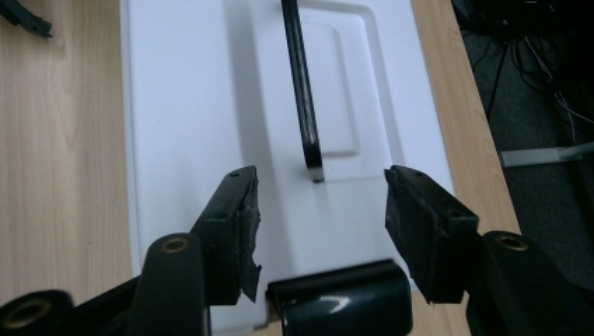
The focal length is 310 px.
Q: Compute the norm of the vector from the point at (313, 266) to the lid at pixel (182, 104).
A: Roughly 10.4 centimetres
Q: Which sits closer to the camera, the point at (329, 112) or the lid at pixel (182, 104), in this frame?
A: The lid at pixel (182, 104)
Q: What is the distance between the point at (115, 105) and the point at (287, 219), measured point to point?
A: Roughly 21.8 centimetres
